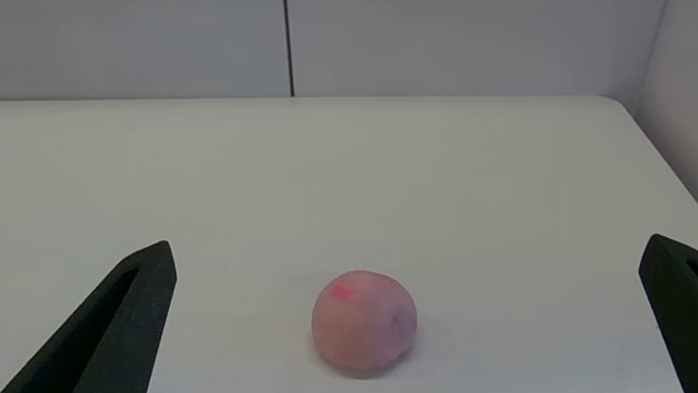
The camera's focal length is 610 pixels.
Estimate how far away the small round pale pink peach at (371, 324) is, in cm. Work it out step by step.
Real size ≈ 5.8 cm
Opposite edges: (311, 324), (417, 324)
Apparent size = 417 - 311 = 106 px
Distance = focal length * real size / apparent size = 610 * 5.8 / 106 = 33.4 cm
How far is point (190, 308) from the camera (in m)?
0.396
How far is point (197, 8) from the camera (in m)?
0.620
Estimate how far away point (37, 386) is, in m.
0.084
